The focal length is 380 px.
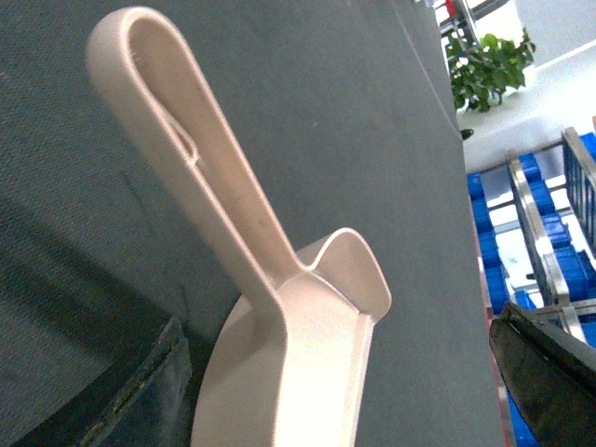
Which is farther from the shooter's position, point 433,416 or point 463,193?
point 463,193

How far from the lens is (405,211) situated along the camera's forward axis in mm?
588

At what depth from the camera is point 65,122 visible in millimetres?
180

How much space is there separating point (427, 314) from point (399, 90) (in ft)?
1.661

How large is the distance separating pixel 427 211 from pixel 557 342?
638 mm

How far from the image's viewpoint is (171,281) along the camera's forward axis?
0.665 feet

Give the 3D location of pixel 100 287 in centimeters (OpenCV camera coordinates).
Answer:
(-9.5, 2.5, 17.1)

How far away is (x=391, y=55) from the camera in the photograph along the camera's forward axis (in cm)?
85.4

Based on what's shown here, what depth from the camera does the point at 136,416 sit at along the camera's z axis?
0.248ft

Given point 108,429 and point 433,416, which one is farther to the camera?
point 433,416

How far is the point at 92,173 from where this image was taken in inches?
7.24

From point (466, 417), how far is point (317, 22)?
0.593 m

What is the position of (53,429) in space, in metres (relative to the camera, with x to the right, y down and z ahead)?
(-0.043, 0.034, 0.064)

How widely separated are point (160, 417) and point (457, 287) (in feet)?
2.273

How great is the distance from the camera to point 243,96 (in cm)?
31.3

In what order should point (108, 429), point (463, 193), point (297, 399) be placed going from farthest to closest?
point (463, 193), point (297, 399), point (108, 429)

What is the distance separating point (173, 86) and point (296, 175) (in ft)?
0.760

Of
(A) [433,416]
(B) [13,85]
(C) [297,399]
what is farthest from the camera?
(A) [433,416]

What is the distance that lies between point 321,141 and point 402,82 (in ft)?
1.796

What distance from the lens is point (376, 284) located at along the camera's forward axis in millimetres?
324

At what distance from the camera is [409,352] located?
437 mm

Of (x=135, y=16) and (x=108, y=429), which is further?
(x=135, y=16)

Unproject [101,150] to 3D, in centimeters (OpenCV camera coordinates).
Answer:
(-10.6, -4.2, 19.2)
